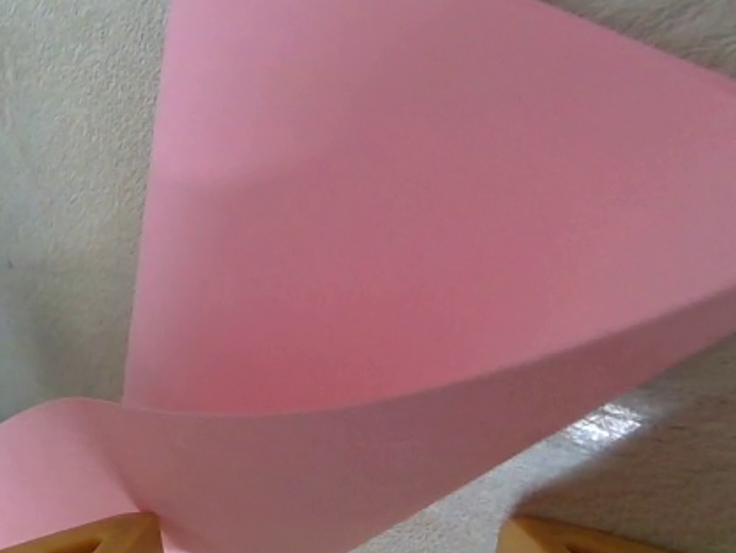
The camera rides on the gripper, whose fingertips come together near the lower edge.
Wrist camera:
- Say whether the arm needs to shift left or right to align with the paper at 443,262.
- For the paper at 443,262, it's right.
